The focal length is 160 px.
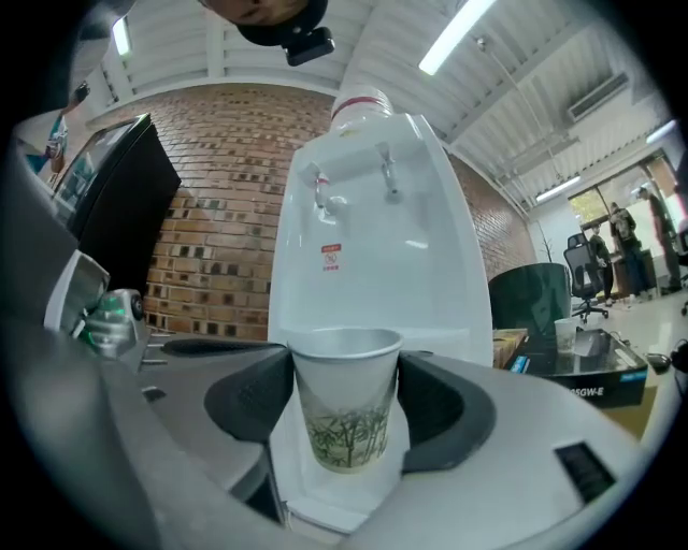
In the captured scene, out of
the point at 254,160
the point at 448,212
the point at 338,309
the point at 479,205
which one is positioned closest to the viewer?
the point at 448,212

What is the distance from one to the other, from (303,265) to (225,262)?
51.7 centimetres

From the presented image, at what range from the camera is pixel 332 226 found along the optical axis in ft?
0.851

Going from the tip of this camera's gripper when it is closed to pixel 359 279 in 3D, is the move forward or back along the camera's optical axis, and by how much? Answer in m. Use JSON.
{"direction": "forward", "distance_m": 0.117}

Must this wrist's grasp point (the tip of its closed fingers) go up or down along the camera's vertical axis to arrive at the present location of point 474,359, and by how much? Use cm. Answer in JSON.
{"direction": "down", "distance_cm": 3.6}

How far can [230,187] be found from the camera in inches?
24.95

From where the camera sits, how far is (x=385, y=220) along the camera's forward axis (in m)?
0.230

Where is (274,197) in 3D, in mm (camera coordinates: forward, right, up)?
(700, -336, 352)

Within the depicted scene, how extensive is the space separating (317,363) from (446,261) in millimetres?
182

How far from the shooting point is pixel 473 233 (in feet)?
0.517

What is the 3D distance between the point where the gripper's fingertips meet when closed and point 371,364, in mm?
44

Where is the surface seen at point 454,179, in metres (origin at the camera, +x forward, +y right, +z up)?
(0.179, 0.148, 0.124)

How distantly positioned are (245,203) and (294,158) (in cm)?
48.7

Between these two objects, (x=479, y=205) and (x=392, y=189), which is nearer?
(x=392, y=189)

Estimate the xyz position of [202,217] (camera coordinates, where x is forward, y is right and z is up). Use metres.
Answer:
(0.563, -0.631, 0.236)

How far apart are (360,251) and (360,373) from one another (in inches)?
7.19

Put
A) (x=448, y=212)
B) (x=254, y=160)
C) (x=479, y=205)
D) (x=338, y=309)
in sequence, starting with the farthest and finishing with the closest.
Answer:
(x=479, y=205), (x=254, y=160), (x=338, y=309), (x=448, y=212)

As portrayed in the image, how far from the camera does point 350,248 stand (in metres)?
0.239

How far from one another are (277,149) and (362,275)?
980mm

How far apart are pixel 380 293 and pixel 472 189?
2278mm

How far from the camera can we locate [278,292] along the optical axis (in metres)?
0.231

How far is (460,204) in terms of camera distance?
16.9cm

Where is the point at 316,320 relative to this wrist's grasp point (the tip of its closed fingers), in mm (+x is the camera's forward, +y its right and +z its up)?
(125, -35, -21)

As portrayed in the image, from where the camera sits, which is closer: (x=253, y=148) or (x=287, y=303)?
(x=287, y=303)

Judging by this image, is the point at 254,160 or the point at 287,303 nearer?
the point at 287,303

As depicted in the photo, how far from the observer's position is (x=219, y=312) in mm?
519

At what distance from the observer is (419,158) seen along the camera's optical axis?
0.717 feet
